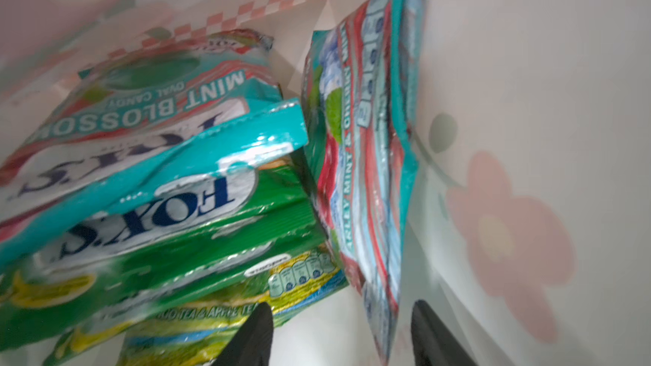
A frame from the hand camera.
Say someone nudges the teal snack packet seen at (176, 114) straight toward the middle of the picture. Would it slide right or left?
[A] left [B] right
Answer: [B]
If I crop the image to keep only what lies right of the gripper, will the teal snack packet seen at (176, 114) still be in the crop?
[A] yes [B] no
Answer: [B]
